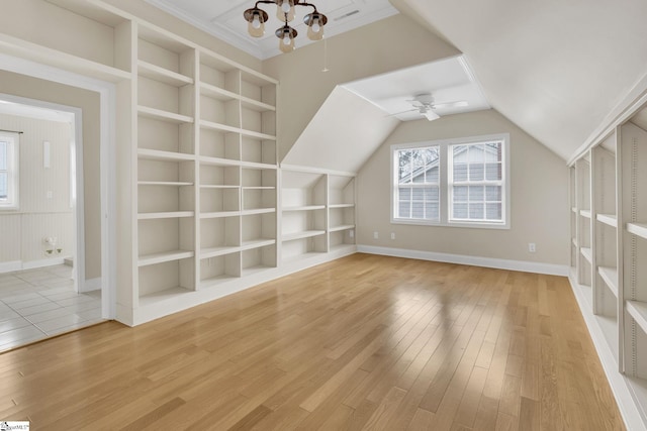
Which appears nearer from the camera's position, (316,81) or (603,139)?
(603,139)

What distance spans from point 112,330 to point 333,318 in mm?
2030

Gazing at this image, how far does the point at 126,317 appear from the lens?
2.93 metres

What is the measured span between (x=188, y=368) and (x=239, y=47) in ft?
13.1

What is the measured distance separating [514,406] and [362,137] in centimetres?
461

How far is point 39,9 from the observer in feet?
8.14

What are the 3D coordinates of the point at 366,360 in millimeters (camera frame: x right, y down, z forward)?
(314, 1063, 2229)

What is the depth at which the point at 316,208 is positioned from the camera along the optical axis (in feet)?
18.4

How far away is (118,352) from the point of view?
7.74ft

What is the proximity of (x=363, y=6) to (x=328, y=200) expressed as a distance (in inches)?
125

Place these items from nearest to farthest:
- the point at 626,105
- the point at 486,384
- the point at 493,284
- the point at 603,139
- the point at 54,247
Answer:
the point at 626,105 → the point at 486,384 → the point at 603,139 → the point at 493,284 → the point at 54,247

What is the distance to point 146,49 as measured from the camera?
3.27 metres

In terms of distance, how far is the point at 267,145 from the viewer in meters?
4.66

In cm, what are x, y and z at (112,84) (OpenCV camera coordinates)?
(-207, -129, 300)

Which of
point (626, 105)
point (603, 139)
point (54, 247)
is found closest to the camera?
point (626, 105)

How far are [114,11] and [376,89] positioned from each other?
9.87 feet

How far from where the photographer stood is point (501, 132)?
505 centimetres

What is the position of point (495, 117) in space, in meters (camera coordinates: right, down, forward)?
(2.89, -1.64, 5.11)

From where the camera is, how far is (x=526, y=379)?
1986 mm

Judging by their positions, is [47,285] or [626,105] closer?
[626,105]

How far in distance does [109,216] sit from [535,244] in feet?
19.0

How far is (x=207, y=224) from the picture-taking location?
4.01 meters

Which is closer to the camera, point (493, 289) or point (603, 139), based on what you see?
point (603, 139)
